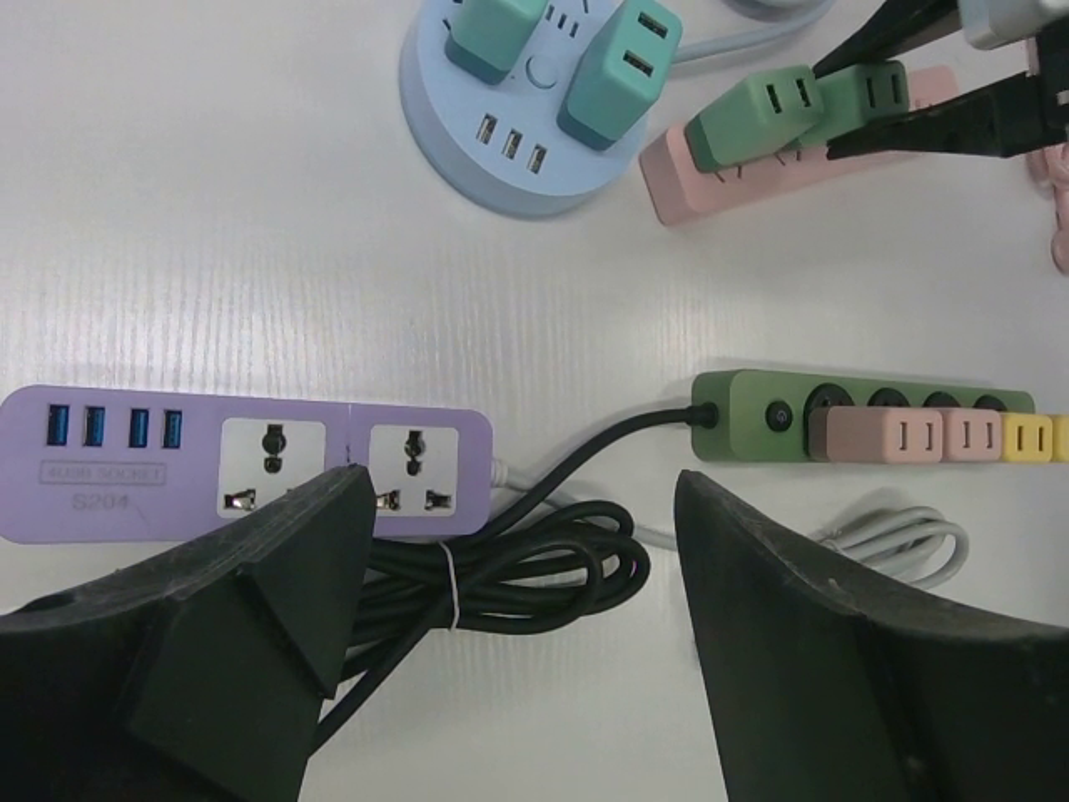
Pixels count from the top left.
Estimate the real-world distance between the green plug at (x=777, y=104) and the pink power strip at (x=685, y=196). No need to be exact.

About 5 centimeters, straight-line.

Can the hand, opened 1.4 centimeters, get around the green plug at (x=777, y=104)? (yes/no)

No

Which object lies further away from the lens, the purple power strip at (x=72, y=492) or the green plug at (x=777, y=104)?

I'd go with the green plug.

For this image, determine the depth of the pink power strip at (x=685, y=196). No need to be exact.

31 centimeters.

